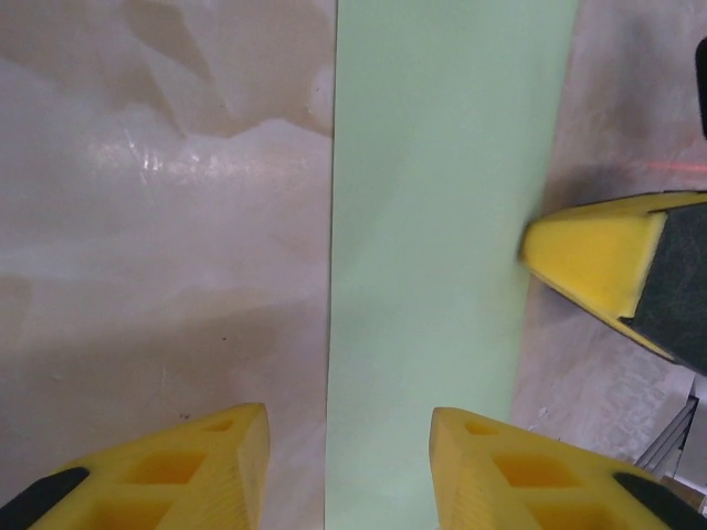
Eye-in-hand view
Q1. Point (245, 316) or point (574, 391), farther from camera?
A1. point (574, 391)

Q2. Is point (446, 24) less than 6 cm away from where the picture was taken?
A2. no

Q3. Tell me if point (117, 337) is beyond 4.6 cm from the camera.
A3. yes

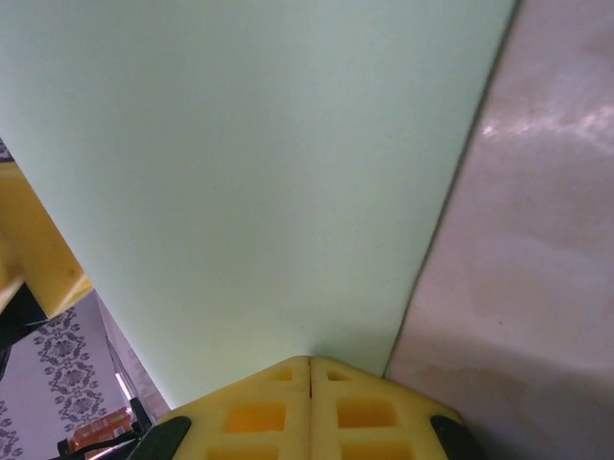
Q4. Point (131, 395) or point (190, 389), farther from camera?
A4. point (131, 395)

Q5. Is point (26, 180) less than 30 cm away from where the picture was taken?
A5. yes

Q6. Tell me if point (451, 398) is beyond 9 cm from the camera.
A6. no

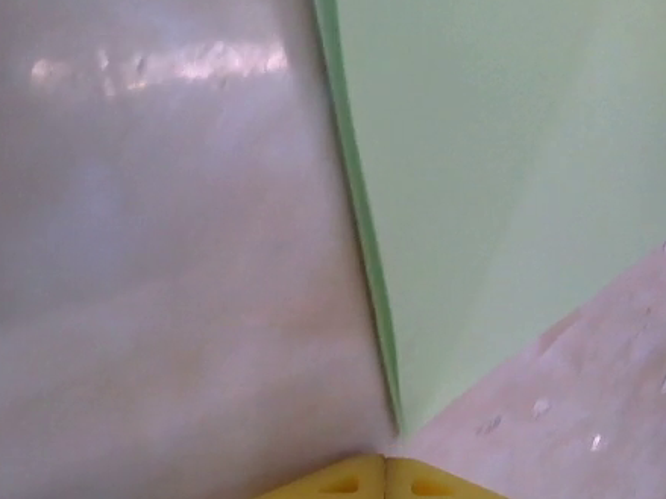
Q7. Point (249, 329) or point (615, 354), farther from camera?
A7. point (615, 354)

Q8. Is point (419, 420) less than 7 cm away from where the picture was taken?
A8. no

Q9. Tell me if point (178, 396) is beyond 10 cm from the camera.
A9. no

